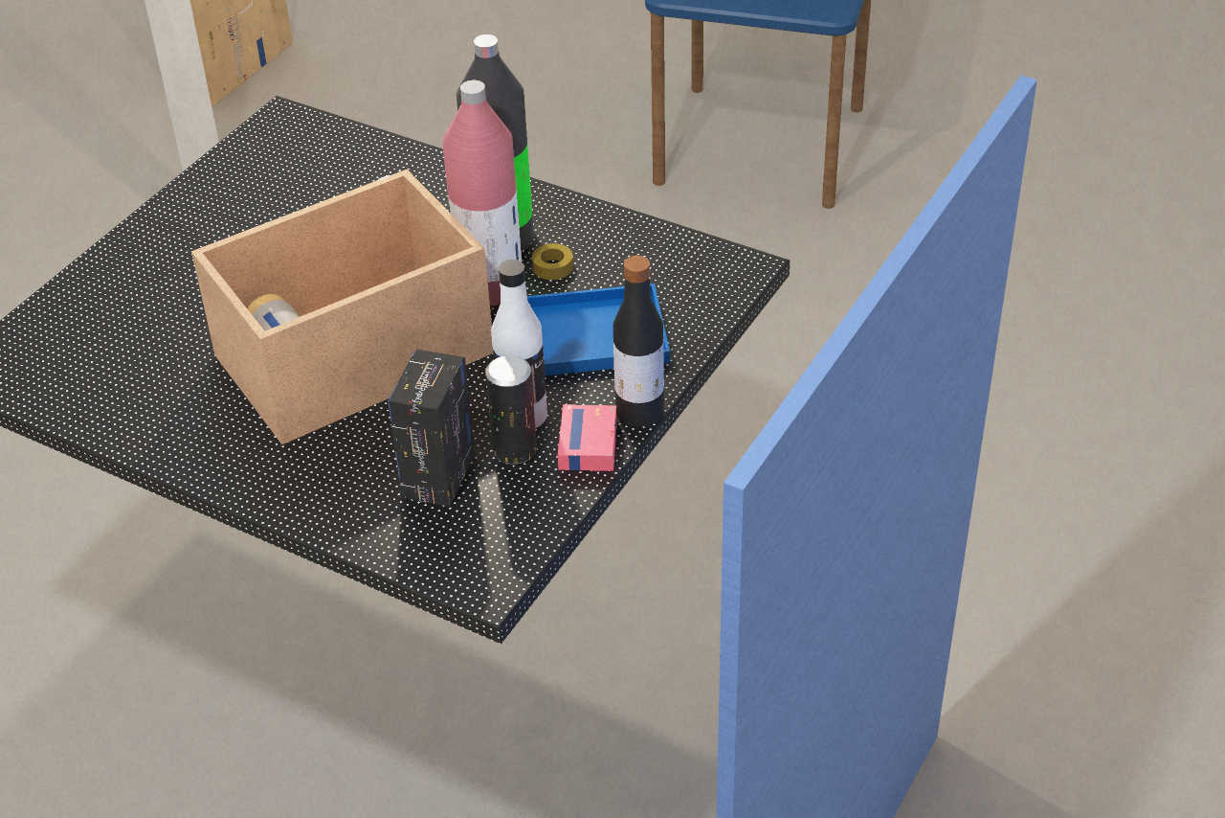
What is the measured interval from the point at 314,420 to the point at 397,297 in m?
0.188

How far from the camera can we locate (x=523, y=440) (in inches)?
86.74

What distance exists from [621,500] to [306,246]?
1.182m

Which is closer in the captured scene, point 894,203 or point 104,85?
point 894,203

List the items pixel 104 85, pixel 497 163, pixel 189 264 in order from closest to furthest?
pixel 497 163 < pixel 189 264 < pixel 104 85

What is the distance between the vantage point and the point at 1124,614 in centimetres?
317.4

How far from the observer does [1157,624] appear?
3.157 m

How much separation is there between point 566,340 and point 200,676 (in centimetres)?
111.1

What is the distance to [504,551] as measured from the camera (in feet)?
6.980

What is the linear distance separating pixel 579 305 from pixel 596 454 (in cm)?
30.8

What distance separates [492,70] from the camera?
2.357 metres

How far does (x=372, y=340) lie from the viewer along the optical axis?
2251 millimetres

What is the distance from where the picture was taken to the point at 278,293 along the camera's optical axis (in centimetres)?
237.7

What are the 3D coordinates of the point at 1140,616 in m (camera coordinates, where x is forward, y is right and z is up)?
(3.170, 0.902, -0.354)

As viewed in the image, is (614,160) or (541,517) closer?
(541,517)

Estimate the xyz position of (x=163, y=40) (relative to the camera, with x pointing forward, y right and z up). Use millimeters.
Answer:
(3647, -883, 723)

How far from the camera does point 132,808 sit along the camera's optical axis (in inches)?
115.52
